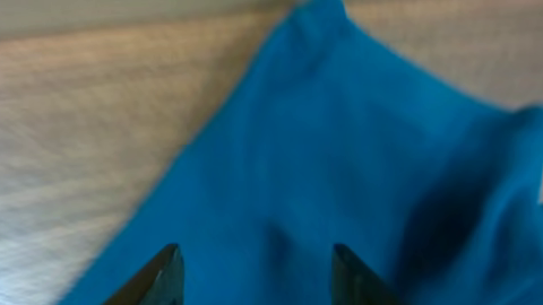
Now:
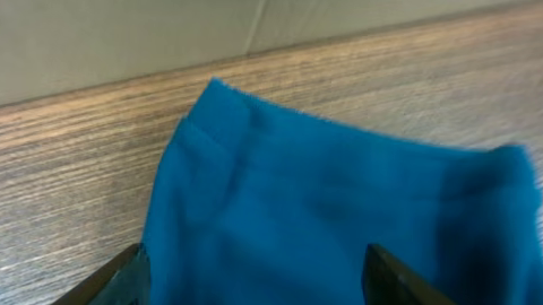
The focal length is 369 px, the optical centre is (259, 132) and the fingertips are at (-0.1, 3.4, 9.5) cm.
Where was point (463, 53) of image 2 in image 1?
[449, 24]
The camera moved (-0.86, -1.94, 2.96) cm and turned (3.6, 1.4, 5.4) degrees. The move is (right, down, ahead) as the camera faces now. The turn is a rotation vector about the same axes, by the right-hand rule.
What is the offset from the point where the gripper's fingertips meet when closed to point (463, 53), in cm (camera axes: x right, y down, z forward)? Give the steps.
In image 1: (449, 24)
Lens distortion: small
Without the rotation = (449, 24) rotated by (-3.6, -1.4, -5.4) degrees = (425, 33)
Shift in x = 425 - 463 = -38 px
Pixels from centre = 425 - 259 = 166 px
Depth = (focal length * move right - pixels from centre * move ahead) / shift = (369 * (-0.86) - 166 * 2.96) / (-38) = (-317.34 - 491.36) / (-38) = -808.7 / (-38) = 21.3 cm
Right of the camera = (x - centre x) * depth / focal length = (463 - 259) * 21.3 / 369 = 11.8 cm
Down from the camera = (y - centre y) * depth / focal length = (53 - 132) * 21.3 / 369 = -4.6 cm
From the fingertips = (right, down, depth) - fingertips = (11.8, -4.6, 21.3) - (-0.1, 3.4, 9.5) = (11.9, -8.0, 11.8) cm
Would the fingertips close on that exact spot? no
